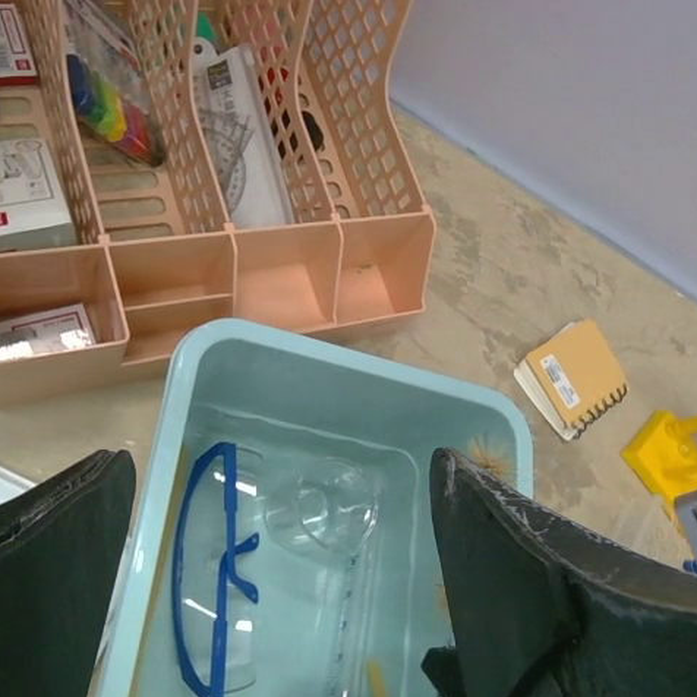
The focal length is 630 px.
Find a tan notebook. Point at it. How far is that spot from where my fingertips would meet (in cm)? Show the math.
Where the fingertips would meet: pixel (279, 463), depth ≈ 14.8 cm
Tan notebook: pixel (573, 379), depth ≈ 58.1 cm
Ahead = object depth - fingertip depth = 58.1 - 14.8 = 43.3 cm
Right of the fingertips ≈ 24.9 cm
Down from the fingertips ≈ -0.4 cm
Distance = √(ahead² + right² + down²) = √(43.3² + 24.9² + (-0.4)²) = 50.0 cm
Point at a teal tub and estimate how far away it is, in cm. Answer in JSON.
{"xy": [314, 403], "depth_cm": 39.2}
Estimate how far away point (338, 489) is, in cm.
46.3
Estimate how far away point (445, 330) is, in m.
0.561
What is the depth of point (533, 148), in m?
0.645
